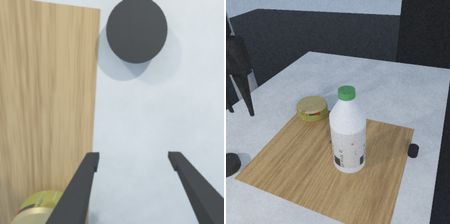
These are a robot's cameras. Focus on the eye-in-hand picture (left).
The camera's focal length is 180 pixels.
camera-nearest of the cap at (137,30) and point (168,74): the cap at (137,30)
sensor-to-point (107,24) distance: 16.1 cm
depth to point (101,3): 17.1 cm
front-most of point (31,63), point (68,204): point (68,204)
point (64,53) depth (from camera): 18.6 cm
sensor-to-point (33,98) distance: 20.2 cm
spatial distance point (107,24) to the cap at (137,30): 2.7 cm
